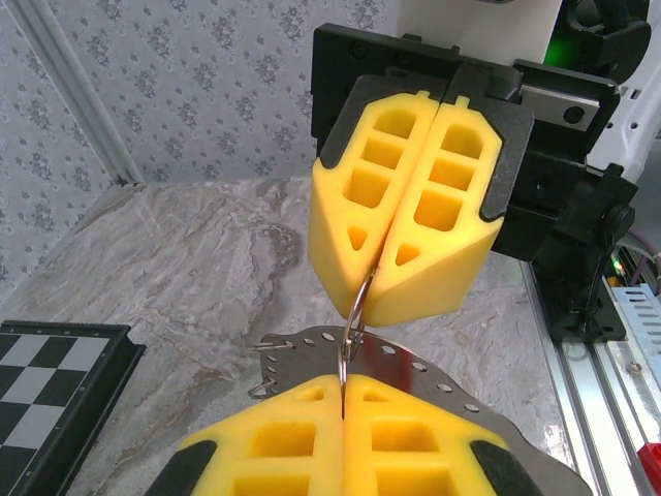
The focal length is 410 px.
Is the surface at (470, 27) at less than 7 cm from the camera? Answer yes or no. no
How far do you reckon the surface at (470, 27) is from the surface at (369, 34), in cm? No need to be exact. Straight line: 3 cm.
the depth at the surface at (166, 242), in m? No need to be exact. 0.64 m from the camera.
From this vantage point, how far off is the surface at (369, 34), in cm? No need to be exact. 14 cm from the camera.
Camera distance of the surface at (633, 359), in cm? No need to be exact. The surface at (633, 359) sits about 39 cm away.
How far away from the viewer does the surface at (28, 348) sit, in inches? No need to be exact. Maybe 18 in.
